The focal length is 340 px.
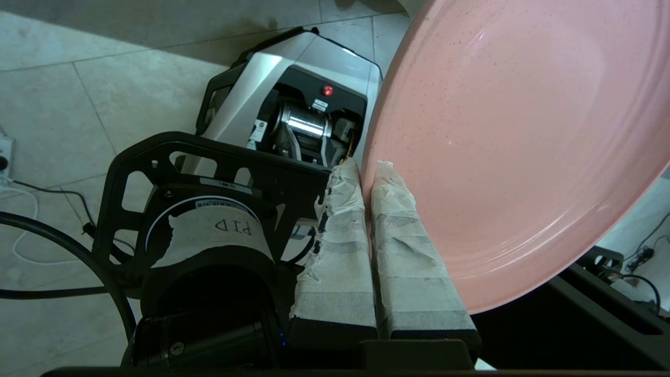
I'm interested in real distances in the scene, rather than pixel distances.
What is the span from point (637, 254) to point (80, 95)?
3.030 meters

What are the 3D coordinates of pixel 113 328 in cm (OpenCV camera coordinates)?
(-88.1, 53.4, 135.2)

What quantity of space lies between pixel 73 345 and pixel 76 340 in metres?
0.025

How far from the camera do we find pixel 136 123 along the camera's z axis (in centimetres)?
100.1

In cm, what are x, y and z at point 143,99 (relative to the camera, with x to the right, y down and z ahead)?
(-54.9, -27.1, 97.4)

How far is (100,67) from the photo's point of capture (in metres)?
0.924

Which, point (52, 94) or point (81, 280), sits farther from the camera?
point (81, 280)

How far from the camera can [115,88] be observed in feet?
3.126

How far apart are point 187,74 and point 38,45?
35.4 cm

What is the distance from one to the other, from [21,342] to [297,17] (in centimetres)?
152.6

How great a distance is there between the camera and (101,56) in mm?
913

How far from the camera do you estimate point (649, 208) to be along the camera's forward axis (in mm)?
2037

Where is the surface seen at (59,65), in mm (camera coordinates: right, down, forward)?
(-735, -343, 905)

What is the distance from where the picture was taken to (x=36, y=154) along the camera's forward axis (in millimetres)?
982

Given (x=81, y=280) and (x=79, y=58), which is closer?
(x=79, y=58)

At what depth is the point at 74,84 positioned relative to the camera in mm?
932

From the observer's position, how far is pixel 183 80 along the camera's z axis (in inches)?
38.57

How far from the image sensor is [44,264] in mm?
1139

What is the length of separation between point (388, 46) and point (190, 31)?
23.98 inches

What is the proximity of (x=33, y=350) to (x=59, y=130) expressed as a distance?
91.3 centimetres
